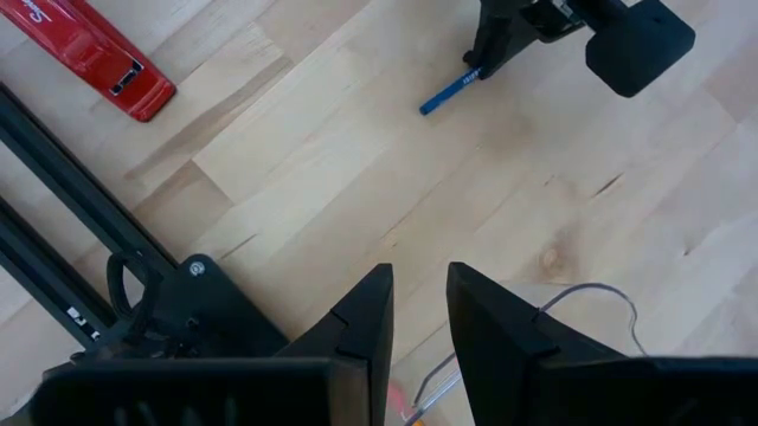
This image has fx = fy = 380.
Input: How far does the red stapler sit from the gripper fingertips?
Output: 26.8 centimetres
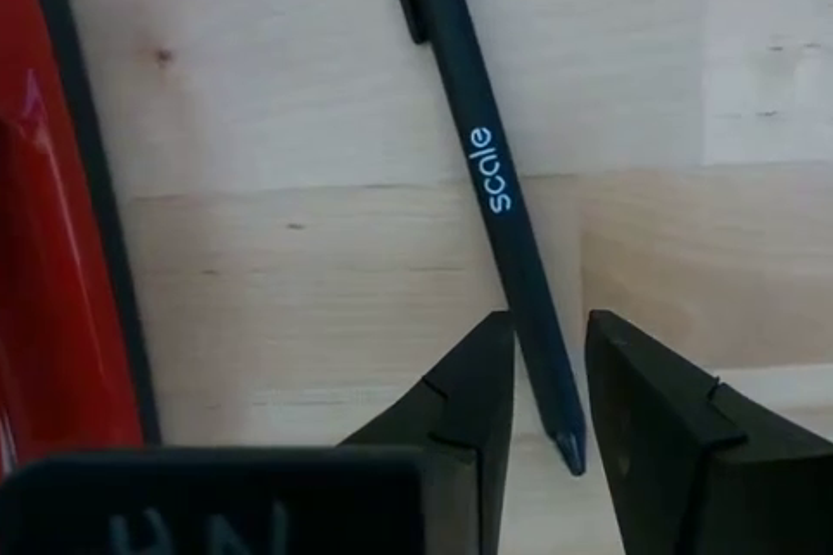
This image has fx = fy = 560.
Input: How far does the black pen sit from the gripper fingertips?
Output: 4.2 centimetres
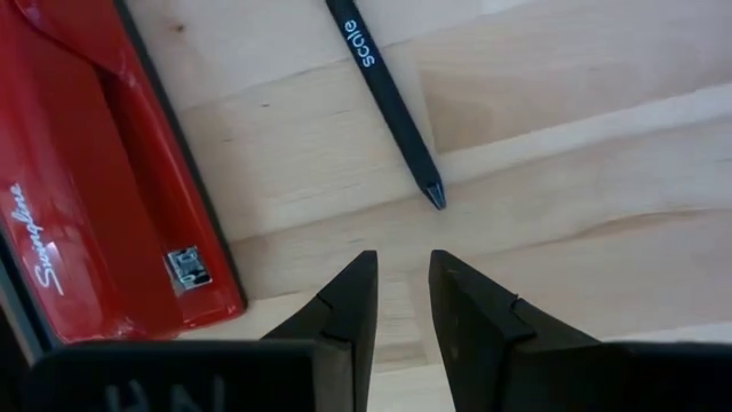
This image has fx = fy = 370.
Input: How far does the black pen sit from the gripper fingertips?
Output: 8.0 centimetres
